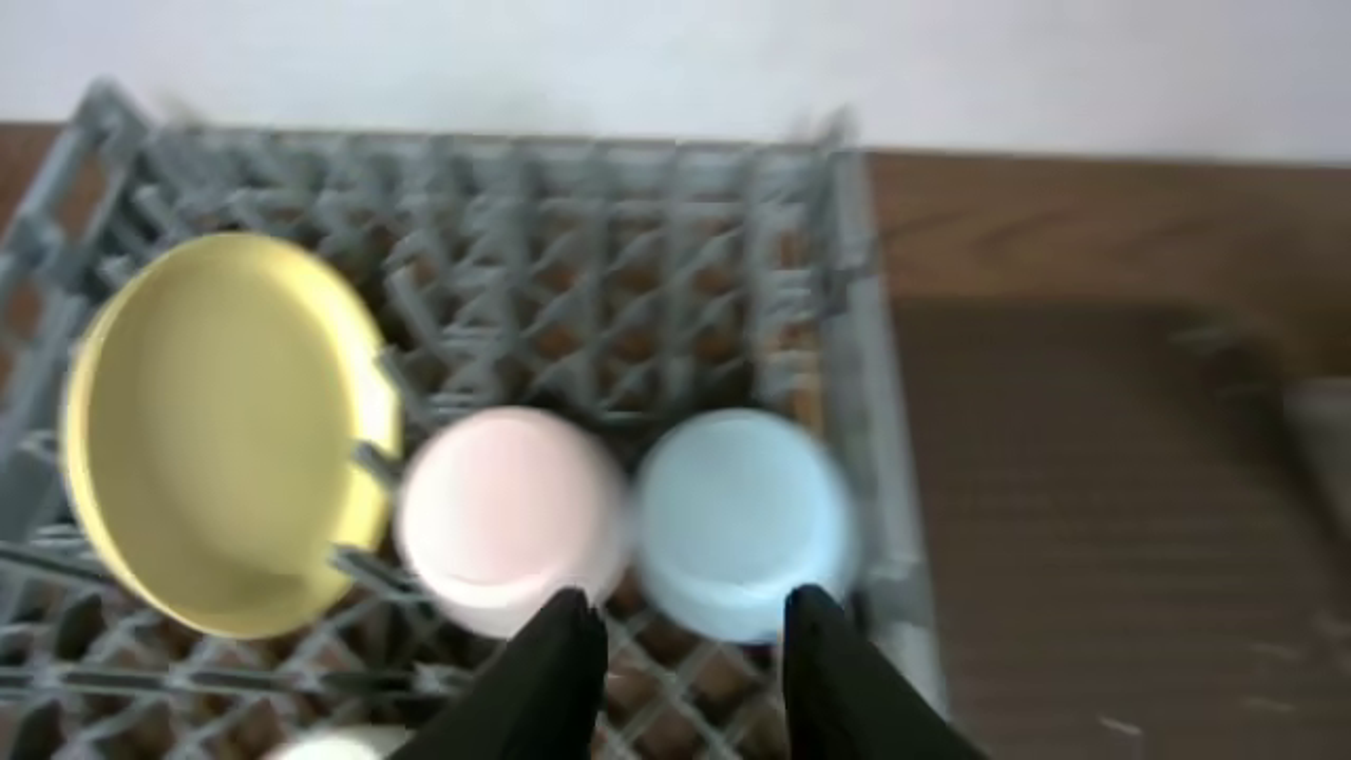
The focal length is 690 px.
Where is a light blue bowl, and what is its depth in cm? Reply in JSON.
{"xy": [737, 518], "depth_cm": 32.3}
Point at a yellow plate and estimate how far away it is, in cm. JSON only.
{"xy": [212, 431], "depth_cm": 31.2}
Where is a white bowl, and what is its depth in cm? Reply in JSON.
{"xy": [507, 518], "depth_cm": 32.2}
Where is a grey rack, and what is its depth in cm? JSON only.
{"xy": [632, 233], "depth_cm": 50.7}
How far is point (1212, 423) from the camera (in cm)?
46.6
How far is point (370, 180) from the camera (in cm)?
48.4
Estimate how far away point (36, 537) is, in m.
0.374
